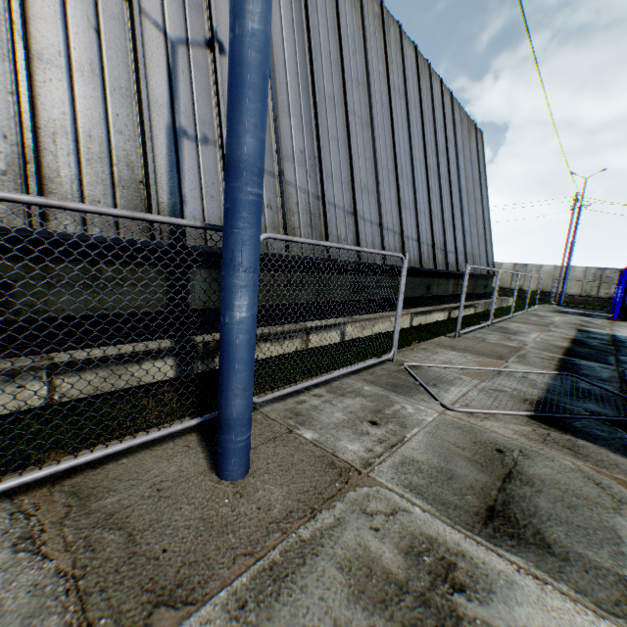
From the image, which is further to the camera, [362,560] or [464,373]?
[464,373]

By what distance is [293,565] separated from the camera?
1.98m

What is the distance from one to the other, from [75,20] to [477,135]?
21.8 meters

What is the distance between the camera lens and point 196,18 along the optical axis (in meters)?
5.85

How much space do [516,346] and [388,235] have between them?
5165 millimetres

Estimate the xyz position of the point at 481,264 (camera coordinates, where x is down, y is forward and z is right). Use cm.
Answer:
(-301, 1905, 1021)

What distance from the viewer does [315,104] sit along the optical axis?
8156 millimetres

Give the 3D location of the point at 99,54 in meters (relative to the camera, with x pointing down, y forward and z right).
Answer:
(-3.83, 4.64, -3.17)

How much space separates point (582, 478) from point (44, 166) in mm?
7180

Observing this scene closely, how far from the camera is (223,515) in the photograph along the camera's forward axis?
2.31 m

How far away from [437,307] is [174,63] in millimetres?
11308

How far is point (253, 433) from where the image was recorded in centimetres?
343

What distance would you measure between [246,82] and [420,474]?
355 cm

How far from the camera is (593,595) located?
194 centimetres

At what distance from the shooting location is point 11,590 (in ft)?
5.62

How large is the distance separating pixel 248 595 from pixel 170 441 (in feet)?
5.84

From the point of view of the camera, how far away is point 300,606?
5.72ft

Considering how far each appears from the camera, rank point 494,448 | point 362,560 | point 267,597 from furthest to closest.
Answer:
point 494,448 → point 362,560 → point 267,597

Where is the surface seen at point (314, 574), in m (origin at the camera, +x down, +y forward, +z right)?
(1.61, 1.93, 0.01)

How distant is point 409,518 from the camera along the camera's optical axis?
242 centimetres

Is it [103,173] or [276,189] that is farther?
[276,189]

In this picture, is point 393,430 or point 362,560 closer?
point 362,560

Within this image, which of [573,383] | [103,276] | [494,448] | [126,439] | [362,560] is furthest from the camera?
[573,383]
